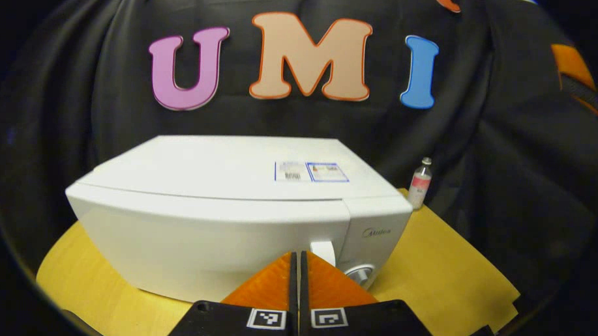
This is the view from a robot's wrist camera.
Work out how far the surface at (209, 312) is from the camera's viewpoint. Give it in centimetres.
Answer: 6.1
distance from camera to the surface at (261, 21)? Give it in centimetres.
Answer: 44.4
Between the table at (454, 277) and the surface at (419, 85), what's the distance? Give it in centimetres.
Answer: 61.8
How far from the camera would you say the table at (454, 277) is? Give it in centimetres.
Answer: 28.2
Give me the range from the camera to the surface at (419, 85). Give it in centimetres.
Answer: 53.8
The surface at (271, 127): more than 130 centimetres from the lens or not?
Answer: No.
